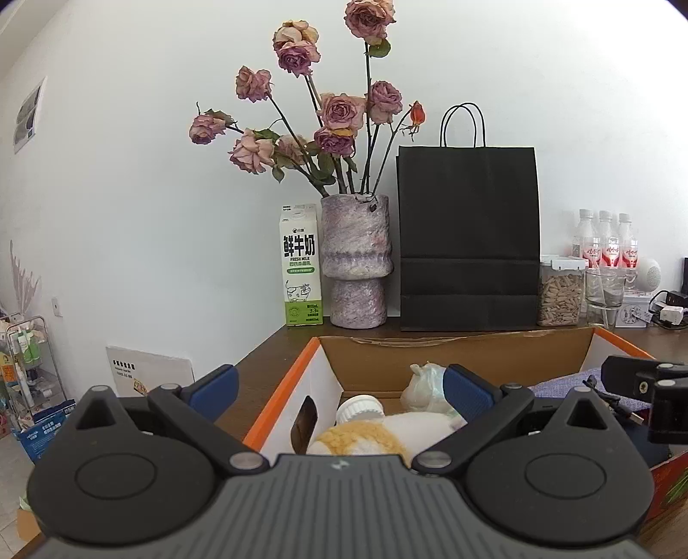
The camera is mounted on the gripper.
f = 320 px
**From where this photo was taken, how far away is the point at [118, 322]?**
It's roughly 0.900 m from the lens.

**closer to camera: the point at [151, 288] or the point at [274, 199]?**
The point at [274, 199] is nearer the lens.

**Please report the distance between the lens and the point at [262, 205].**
The depth is 0.715 m.

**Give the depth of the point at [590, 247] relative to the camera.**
The point at [590, 247] sits about 0.523 m away.

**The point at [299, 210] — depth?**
The point at [299, 210] sits about 0.622 m away.

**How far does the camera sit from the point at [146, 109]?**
Looks like 0.734 m.

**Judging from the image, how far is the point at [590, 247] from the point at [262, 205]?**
About 0.740 m, straight-line.

